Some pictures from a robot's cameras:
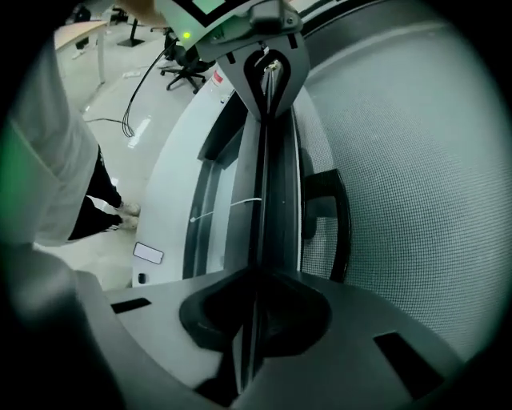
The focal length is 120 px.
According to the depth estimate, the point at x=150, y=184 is 0.580m from the camera.
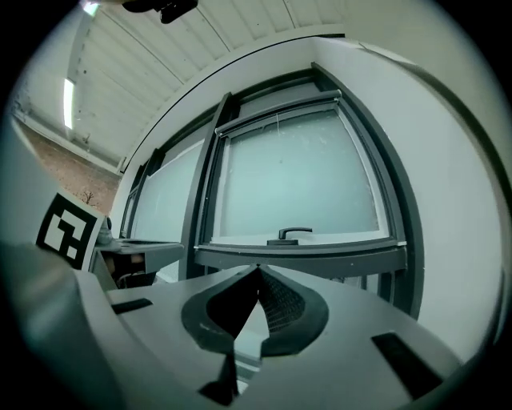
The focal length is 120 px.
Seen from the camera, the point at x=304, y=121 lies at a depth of 0.606m.
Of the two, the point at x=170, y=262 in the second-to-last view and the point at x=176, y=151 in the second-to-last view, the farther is the point at x=176, y=151 in the second-to-last view.
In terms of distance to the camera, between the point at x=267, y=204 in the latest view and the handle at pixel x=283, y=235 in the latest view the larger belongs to the point at x=267, y=204 in the latest view.
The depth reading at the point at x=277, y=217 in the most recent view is 0.510m.
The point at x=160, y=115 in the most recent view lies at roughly 1.206m from the camera.
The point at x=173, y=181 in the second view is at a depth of 1.014m.
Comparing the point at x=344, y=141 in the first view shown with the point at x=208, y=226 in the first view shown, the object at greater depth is the point at x=208, y=226 in the first view shown.
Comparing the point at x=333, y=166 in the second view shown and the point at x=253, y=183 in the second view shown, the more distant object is the point at x=253, y=183 in the second view shown.
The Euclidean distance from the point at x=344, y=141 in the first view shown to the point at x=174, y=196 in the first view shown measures 0.835m.
